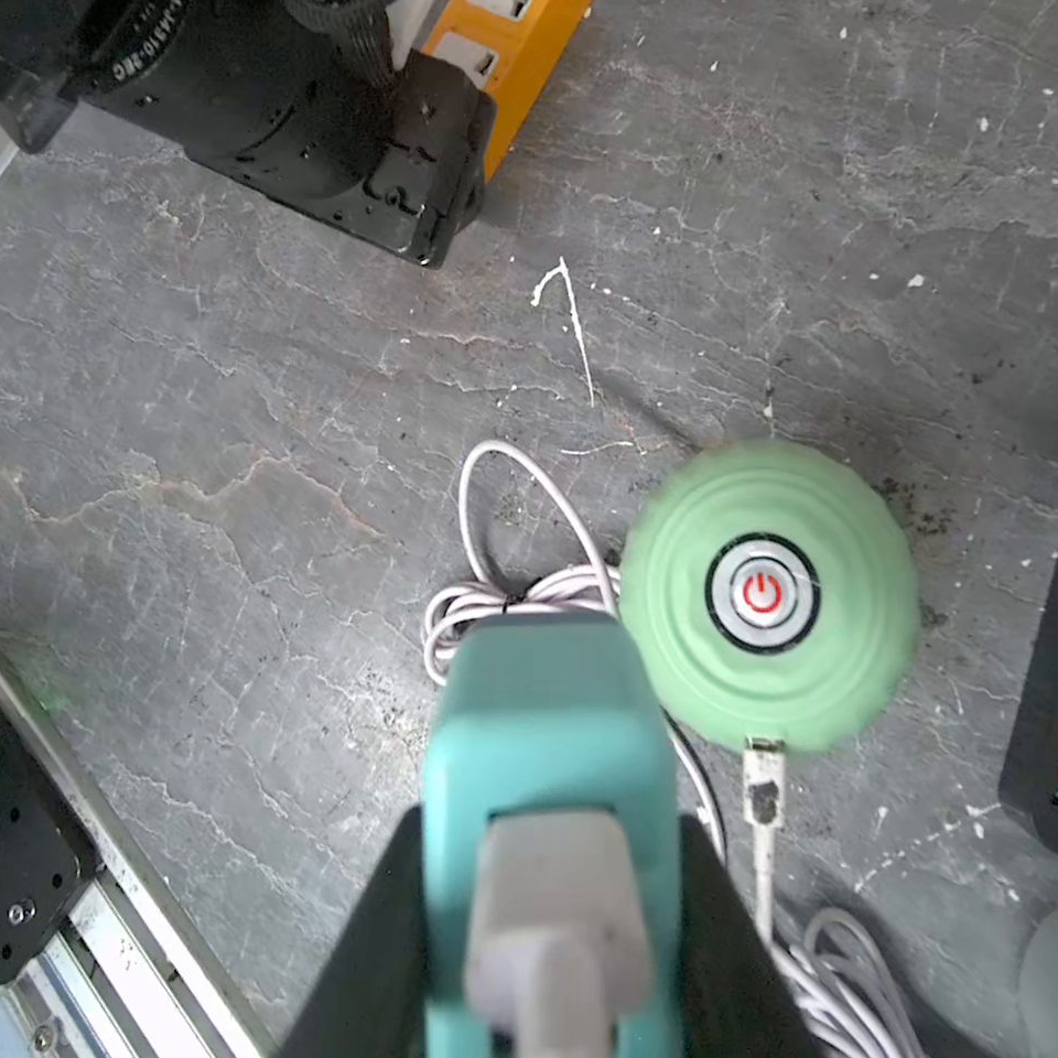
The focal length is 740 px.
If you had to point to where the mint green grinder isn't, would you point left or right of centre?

left

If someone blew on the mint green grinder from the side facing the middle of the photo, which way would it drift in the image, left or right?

right

